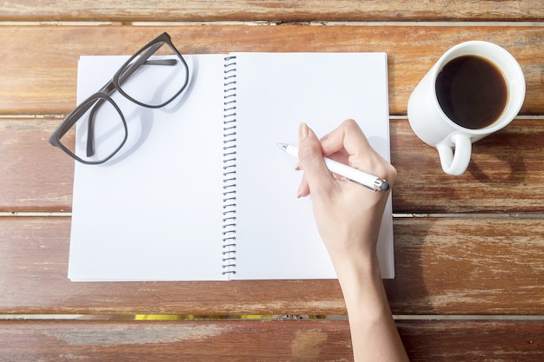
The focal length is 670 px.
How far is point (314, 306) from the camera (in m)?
0.61
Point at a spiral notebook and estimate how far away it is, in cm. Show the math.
Pixel: (222, 170)
Edges: (70, 253), (386, 82)
Size in the image = √((386 − 70)² + (253 − 82)²) = 359 px
Actual size ≈ 33.4 cm
Distance = focal length × actual size ÷ size in the image = 670 × 33.4 ÷ 359 = 62.3 cm
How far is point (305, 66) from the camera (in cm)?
63.6
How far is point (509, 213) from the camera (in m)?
0.62
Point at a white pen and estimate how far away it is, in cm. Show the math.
Pixel: (345, 171)
Edges: (277, 143), (388, 188)
Size in the image = √((388 − 277)² + (188 − 143)²) = 120 px
Actual size ≈ 10.0 cm
Distance = focal length × actual size ÷ size in the image = 670 × 10.0 ÷ 120 = 55.8 cm
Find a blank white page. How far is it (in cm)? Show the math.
Pixel: (154, 185)
Edges: (131, 279), (187, 56)
Size in the image = √((187 − 131)² + (279 − 56)²) = 230 px
Actual size ≈ 21.3 cm
Distance = focal length × actual size ÷ size in the image = 670 × 21.3 ÷ 230 = 62.0 cm
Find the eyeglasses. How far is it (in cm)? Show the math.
Pixel: (108, 116)
Edges: (66, 153), (179, 52)
Size in the image = √((179 − 66)² + (153 − 52)²) = 152 px
Actual size ≈ 14.3 cm
Distance = focal length × actual size ÷ size in the image = 670 × 14.3 ÷ 152 = 63.0 cm
